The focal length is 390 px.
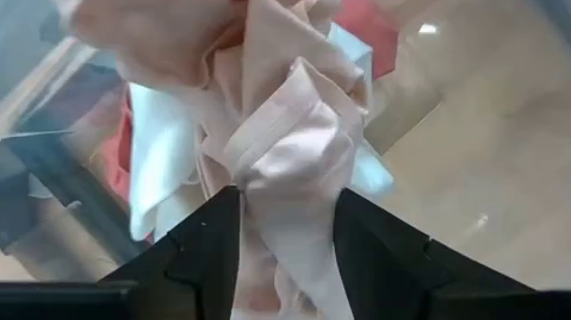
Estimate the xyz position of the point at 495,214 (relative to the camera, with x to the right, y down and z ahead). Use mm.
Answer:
(138, 36, 268)

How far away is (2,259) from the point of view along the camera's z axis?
0.889 feet

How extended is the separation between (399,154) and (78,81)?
220mm

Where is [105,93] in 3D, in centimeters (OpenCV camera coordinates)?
(-12.2, -4.5, 24.9)

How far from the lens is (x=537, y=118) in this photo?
0.841 feet

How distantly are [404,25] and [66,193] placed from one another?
0.841 feet

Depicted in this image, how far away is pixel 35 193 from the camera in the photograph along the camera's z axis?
264 millimetres

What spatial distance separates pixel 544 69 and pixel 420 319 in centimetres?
24.5

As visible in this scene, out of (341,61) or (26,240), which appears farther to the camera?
(26,240)

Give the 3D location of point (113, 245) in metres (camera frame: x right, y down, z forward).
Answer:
(-0.124, 0.062, 0.270)

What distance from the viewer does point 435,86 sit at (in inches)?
9.90

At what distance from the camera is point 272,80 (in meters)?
0.113

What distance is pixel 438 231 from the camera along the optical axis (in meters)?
0.270

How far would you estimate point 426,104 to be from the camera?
254 millimetres

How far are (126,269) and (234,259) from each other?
3.5 centimetres

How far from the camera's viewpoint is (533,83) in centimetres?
25.2

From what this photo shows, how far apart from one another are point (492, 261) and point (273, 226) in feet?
0.738

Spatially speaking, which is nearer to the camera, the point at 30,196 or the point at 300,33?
the point at 300,33

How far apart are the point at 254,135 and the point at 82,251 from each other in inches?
8.99

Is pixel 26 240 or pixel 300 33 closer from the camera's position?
pixel 300 33

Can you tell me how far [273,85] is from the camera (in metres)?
0.113
